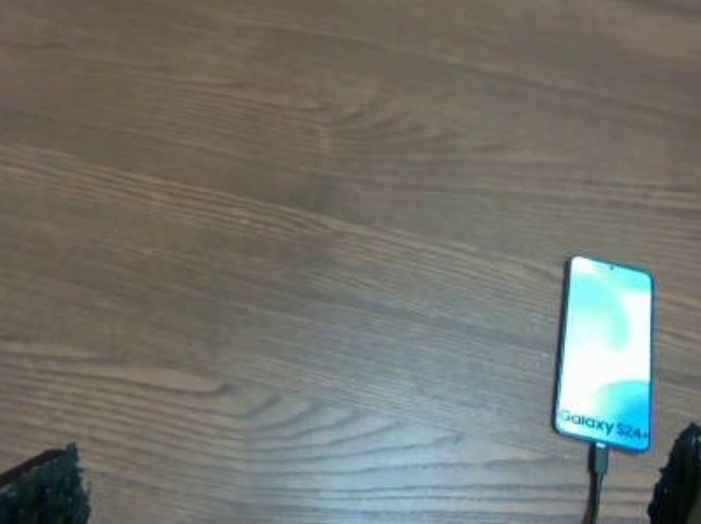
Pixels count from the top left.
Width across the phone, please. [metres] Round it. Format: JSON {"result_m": 0.08}
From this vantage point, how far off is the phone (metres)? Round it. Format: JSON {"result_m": 0.46}
